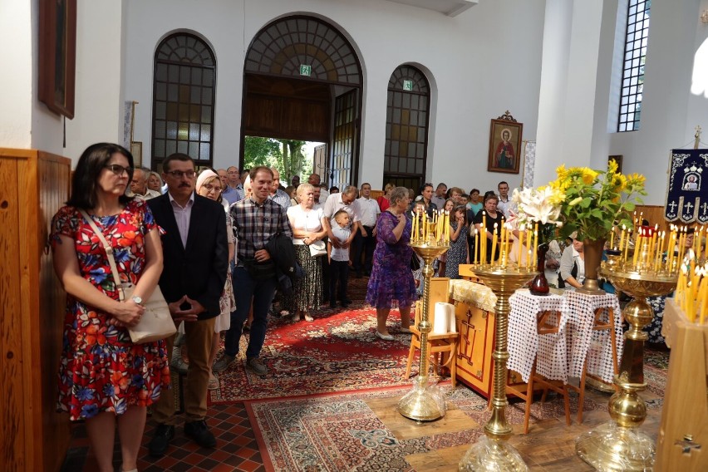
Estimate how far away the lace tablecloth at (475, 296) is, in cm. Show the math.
Endpoints: (448, 286), (496, 301)
True size ≈ 39.6 cm
Size in pixels = √((496 − 448)² + (301 − 286)²) = 50 px
Focal length ≈ 520 px
Distance = focal length × true size / size in pixels = 520 × 39.6 / 50 = 411.8 cm
